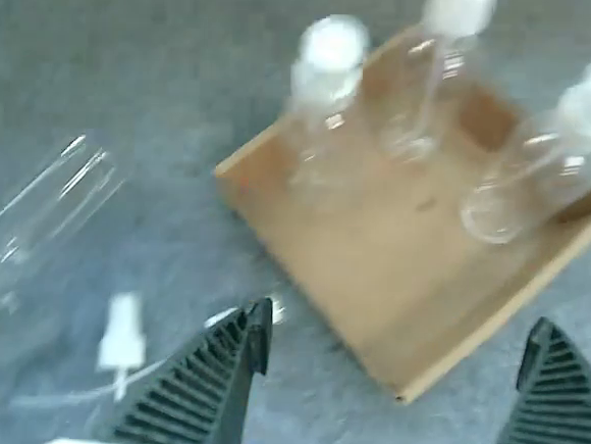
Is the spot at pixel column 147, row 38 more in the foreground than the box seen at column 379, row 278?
No

